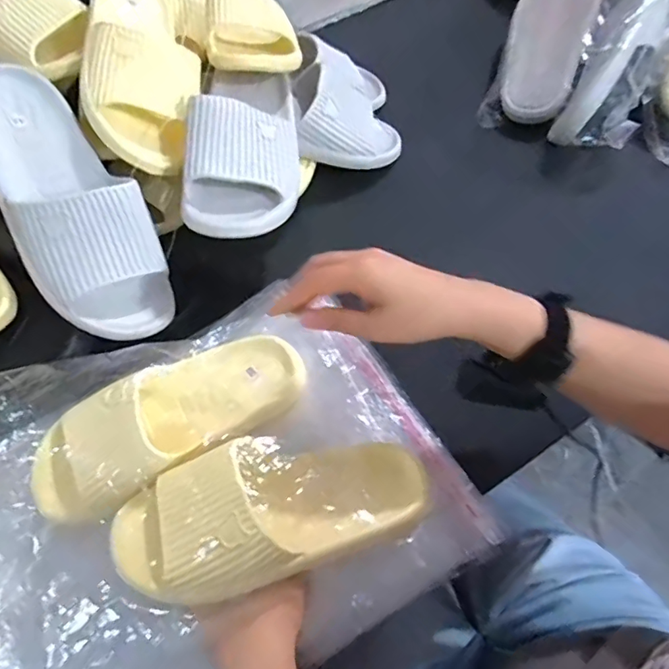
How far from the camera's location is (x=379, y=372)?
19.27 inches

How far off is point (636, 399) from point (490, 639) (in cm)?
31.3

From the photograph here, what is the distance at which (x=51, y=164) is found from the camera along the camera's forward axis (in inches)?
19.29

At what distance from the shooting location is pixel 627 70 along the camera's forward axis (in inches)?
22.96

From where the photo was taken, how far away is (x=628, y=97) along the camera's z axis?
59.8cm

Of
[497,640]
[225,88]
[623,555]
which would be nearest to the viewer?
[497,640]

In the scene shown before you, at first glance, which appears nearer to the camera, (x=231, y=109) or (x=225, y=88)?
(x=231, y=109)

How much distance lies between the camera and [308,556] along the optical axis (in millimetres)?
364

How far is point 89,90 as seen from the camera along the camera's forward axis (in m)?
0.488

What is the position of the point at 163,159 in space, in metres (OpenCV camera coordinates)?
(-0.173, -0.175, 0.513)

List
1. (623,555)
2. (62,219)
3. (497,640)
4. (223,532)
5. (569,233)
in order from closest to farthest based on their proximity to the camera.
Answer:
(223,532) → (62,219) → (497,640) → (569,233) → (623,555)

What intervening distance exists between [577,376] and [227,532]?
0.281 metres

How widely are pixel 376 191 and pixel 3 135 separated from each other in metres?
0.409

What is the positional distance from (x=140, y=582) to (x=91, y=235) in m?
0.305

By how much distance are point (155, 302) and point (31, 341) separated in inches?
4.77

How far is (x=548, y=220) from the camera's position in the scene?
2.330 ft

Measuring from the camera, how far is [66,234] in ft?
1.504

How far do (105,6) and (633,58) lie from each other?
589 millimetres

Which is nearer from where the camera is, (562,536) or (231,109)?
(231,109)

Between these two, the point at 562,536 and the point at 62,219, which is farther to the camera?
the point at 562,536

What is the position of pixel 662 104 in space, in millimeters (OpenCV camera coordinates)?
(423, -295, 647)

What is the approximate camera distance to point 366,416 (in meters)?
0.467

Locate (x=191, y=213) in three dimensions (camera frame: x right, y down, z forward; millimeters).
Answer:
(-135, -114, 479)
